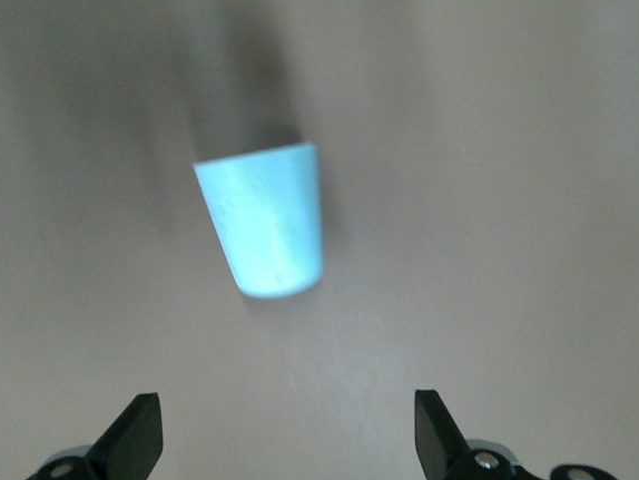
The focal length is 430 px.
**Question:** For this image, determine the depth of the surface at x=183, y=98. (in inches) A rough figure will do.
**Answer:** 11

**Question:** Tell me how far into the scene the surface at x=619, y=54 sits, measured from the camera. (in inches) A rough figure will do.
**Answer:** 12

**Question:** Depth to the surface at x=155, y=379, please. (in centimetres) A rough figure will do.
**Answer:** 30

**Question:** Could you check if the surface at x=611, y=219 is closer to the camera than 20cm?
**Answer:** No

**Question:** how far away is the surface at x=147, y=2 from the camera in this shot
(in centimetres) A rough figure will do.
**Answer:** 28

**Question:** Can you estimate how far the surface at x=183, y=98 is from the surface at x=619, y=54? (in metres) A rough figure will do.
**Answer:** 0.31

